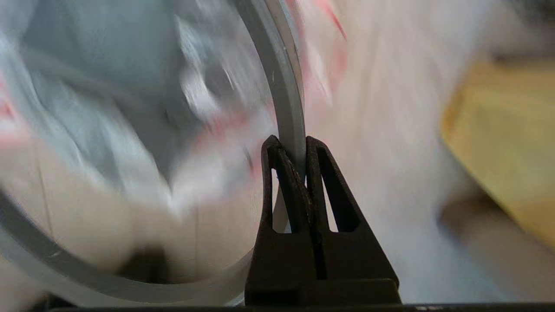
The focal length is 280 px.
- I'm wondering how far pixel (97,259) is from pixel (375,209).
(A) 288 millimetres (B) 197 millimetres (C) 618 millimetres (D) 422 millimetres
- (C)
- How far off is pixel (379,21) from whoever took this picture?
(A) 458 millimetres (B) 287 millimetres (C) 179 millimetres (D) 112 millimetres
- (A)
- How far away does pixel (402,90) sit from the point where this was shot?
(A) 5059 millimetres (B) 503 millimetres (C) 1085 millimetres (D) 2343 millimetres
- (B)
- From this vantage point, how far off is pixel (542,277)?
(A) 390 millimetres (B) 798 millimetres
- (A)
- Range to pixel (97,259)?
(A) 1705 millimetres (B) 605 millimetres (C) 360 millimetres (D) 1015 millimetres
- (B)
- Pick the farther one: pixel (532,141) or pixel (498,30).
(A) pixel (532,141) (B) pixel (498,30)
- (B)
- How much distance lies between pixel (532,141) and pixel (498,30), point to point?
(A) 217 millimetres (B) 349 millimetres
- (A)
